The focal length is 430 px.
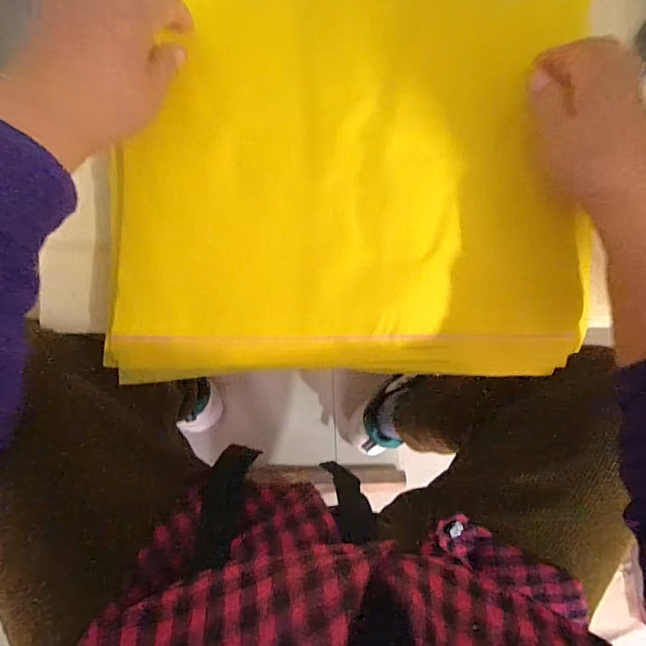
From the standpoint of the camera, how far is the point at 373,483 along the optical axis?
2.451ft

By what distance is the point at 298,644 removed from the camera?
0.171m

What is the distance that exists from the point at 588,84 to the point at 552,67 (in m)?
0.033

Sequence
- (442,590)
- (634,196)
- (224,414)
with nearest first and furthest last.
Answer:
(442,590), (634,196), (224,414)

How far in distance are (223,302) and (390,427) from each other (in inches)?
16.34

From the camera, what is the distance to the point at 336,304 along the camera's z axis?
12.58 inches

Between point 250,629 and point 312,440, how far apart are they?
0.572 m

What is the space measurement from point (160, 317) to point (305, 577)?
203 millimetres

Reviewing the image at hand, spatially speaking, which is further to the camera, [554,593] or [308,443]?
[308,443]

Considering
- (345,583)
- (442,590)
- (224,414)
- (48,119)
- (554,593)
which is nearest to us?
(345,583)

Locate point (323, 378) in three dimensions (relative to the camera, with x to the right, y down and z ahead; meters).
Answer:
(0.002, 0.100, 0.760)

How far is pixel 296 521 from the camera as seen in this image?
0.292 m

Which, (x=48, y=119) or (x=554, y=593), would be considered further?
(x=554, y=593)

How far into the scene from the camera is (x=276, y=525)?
0.968 ft

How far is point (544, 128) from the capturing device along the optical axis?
30.6cm

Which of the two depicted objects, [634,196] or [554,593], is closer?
[634,196]

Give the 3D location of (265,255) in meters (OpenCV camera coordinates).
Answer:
(-0.042, -0.050, 0.324)

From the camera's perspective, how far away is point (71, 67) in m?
0.248

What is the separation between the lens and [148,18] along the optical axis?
0.270m

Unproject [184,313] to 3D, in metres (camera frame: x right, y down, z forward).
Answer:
(-0.101, -0.007, 0.319)

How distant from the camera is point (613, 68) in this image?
292mm

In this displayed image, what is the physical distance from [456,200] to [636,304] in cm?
14.6

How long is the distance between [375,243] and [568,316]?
0.178 m
